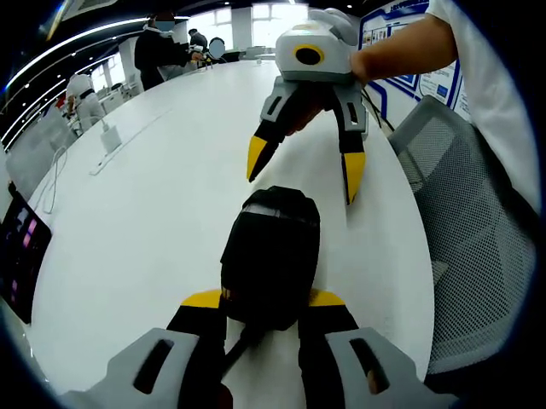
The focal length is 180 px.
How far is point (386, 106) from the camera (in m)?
2.19
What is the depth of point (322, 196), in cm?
20.3
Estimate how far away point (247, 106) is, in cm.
38.7
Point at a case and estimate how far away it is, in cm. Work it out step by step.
Location: (271, 256)
Edges: (225, 246), (316, 269)
Size in pixels = √((316 − 225)² + (269 − 246)²) = 94 px
Real size ≈ 4.1 cm
Distance from the camera = focal length × real size / size in pixels = 180 × 4.1 / 94 = 7.9 cm
